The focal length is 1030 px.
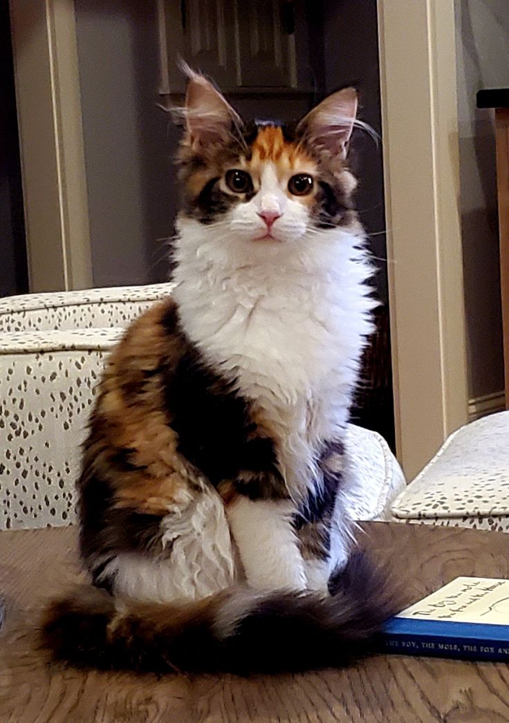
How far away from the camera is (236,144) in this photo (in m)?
0.98

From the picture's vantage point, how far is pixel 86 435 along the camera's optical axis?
1.15 meters

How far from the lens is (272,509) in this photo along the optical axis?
931mm

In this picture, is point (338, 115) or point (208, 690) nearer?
point (208, 690)

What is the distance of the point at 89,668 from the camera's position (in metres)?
0.81

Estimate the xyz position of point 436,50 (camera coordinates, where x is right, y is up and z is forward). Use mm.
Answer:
(455, 780, 2588)

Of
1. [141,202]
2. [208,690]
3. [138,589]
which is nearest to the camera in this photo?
[208,690]

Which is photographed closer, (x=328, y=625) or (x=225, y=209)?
(x=328, y=625)

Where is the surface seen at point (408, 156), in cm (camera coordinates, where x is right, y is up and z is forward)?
(39, 53, 265)

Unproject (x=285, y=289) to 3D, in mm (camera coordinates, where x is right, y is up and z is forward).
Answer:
(30, 69, 991)

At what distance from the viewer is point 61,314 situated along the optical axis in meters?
1.91

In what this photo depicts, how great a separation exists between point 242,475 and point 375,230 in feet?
9.29

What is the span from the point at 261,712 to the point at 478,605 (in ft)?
0.75

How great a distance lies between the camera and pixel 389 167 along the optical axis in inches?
106

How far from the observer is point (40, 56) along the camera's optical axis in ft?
11.4

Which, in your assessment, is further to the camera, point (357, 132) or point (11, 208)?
point (11, 208)

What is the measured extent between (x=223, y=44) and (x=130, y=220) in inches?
28.6

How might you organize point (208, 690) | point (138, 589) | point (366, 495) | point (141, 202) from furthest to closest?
1. point (141, 202)
2. point (366, 495)
3. point (138, 589)
4. point (208, 690)

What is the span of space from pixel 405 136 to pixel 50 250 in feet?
4.83

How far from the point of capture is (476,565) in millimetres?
1060

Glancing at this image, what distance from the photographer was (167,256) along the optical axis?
118 cm

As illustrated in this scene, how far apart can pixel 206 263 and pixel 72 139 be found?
103 inches

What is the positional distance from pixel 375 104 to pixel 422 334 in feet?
4.28
